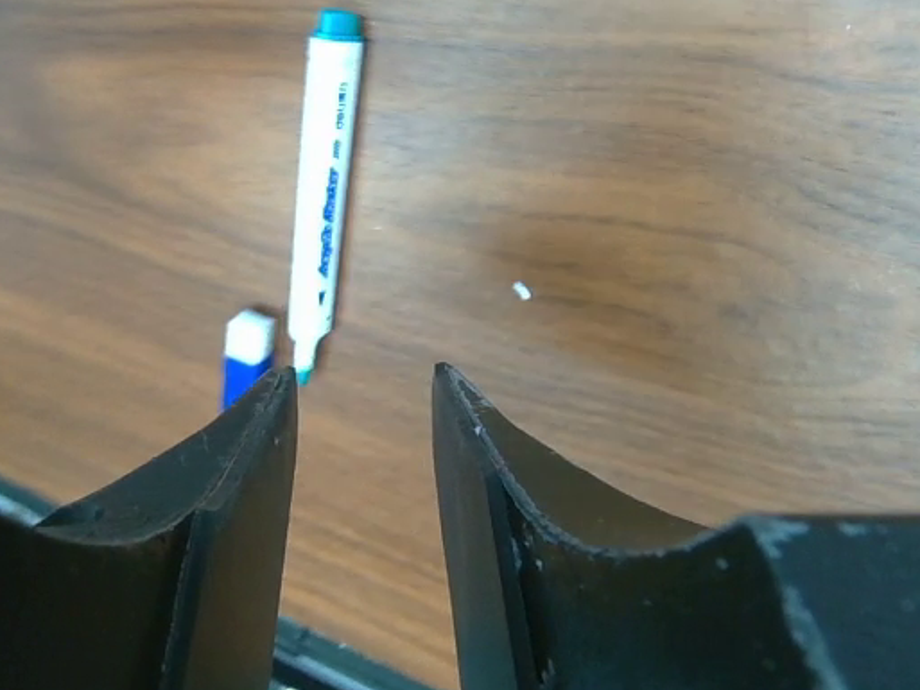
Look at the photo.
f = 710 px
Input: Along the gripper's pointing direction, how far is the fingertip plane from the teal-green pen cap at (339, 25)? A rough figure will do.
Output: The teal-green pen cap at (339, 25): 9 centimeters.
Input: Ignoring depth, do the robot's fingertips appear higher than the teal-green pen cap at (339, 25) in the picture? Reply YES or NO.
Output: NO.
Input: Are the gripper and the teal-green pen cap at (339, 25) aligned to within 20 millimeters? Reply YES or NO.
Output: NO
